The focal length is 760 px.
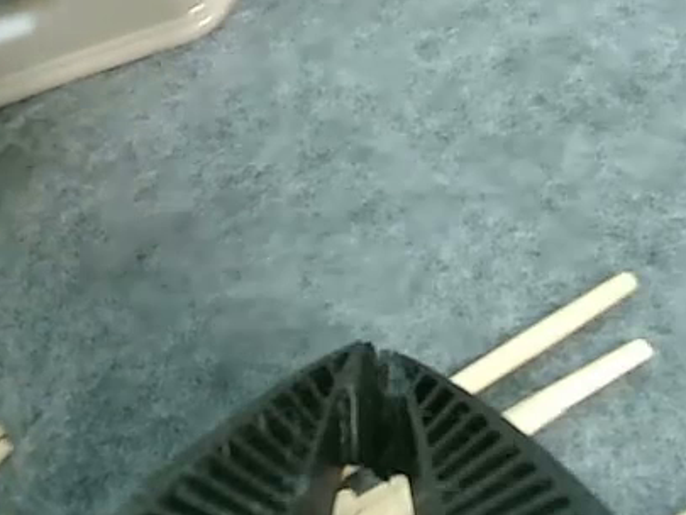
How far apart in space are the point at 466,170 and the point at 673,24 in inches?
2.65

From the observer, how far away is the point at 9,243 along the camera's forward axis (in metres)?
0.207

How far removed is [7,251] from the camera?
8.11 inches

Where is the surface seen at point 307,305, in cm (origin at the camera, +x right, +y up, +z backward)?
(-0.8, -1.1, -18.1)

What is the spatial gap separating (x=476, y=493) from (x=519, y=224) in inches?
3.78

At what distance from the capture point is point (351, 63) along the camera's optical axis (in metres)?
0.205

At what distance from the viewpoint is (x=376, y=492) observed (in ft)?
0.517

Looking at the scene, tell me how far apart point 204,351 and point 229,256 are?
0.078 ft

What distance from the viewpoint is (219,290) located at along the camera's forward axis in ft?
0.615

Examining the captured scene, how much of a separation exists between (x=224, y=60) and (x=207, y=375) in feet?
0.291

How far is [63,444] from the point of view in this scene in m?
0.182

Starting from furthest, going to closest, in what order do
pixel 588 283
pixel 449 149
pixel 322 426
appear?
1. pixel 449 149
2. pixel 588 283
3. pixel 322 426

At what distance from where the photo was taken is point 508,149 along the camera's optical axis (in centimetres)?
18.5

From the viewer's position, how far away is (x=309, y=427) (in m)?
0.108

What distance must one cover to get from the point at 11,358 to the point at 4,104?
0.076 m

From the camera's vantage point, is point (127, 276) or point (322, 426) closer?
point (322, 426)

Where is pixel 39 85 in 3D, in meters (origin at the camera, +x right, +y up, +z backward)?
(-0.085, 0.049, -0.224)

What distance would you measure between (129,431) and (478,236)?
0.090 m

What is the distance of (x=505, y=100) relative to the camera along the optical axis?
0.190 metres

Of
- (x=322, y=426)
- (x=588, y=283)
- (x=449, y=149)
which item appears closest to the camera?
(x=322, y=426)

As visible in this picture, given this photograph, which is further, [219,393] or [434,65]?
[434,65]

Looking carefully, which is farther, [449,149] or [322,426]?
[449,149]

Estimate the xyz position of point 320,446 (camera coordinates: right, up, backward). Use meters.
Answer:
(-0.003, -0.025, -0.104)
